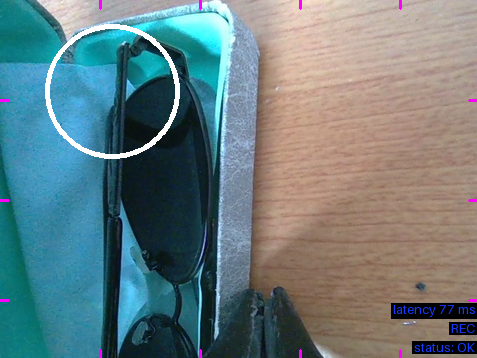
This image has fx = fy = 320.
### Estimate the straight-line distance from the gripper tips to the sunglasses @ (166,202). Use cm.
4.1

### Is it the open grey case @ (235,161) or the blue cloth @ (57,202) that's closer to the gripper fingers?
open grey case

